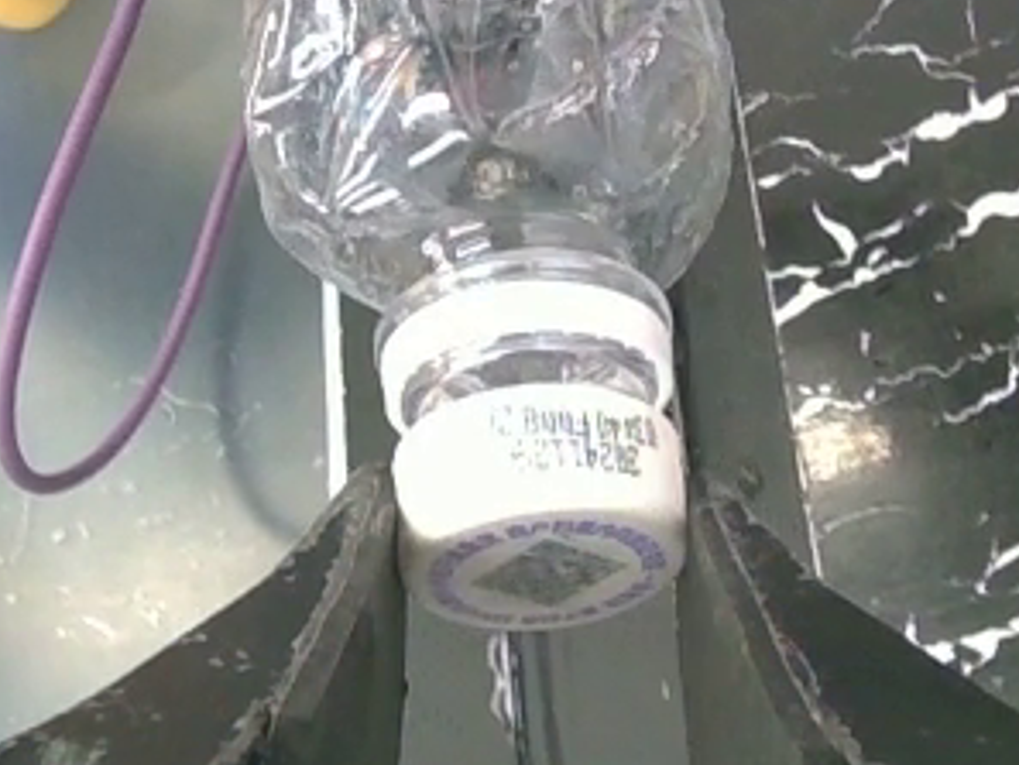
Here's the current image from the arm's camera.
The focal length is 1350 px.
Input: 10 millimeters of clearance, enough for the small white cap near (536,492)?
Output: No.
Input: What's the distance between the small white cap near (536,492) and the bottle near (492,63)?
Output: 47 millimeters.
